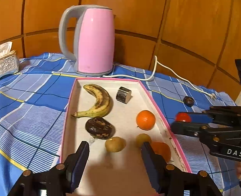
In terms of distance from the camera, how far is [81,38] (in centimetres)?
31.8

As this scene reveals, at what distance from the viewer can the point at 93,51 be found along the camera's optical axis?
0.34m

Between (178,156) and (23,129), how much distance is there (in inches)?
11.86

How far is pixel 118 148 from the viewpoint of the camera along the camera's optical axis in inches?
6.79

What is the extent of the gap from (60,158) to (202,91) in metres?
0.65

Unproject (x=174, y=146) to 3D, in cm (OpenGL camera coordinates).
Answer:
(9.9, -8.3, -18.5)

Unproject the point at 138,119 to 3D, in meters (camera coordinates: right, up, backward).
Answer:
(0.034, -0.041, -0.223)

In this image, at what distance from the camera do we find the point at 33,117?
0.682ft

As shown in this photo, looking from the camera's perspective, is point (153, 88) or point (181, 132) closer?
point (181, 132)

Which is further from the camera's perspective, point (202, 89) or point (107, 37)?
point (202, 89)

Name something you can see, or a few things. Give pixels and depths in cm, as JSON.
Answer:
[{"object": "pink-edged shallow tray", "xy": [156, 106], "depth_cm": 26.1}]

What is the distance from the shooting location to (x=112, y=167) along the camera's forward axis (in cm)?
15.8

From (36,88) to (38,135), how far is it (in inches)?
7.66

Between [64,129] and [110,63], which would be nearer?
[64,129]

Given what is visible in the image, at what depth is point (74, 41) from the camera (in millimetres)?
328

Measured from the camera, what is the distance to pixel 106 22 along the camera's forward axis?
31.5cm

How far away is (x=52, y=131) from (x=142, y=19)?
53.5cm

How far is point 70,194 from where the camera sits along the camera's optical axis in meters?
0.11
